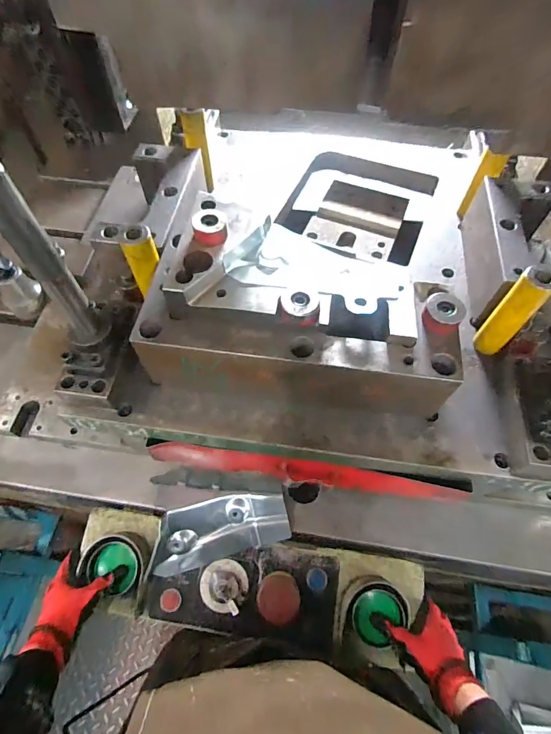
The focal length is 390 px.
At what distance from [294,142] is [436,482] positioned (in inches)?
28.52

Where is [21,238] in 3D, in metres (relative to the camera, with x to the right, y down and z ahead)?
(-0.231, -0.117, 0.359)

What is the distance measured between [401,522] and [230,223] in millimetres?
481

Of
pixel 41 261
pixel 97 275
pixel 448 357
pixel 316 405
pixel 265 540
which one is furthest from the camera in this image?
pixel 97 275

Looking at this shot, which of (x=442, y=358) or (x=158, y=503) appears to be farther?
(x=158, y=503)

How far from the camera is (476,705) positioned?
1.359 ft

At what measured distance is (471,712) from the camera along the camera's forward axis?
1.343ft

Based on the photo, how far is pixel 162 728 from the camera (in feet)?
0.817

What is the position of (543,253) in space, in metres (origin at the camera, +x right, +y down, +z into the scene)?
(0.494, -0.208, 0.725)

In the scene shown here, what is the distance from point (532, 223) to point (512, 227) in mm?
77

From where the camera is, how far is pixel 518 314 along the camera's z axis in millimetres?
492

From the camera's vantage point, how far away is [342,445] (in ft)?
1.627

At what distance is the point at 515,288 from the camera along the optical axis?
476 millimetres

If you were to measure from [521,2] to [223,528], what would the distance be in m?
0.589

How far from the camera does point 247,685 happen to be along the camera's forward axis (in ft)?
0.978

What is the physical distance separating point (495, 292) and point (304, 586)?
484 millimetres

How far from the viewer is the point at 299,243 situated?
0.545 metres

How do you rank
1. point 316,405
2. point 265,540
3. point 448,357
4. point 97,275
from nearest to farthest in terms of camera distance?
point 448,357 → point 316,405 → point 265,540 → point 97,275

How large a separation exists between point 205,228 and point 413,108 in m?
0.296

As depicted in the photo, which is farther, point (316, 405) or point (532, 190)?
point (532, 190)

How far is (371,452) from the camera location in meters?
0.489

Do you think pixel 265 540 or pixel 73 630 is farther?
pixel 265 540

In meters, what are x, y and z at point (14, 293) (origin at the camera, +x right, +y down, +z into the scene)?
(-0.460, -0.129, 0.693)
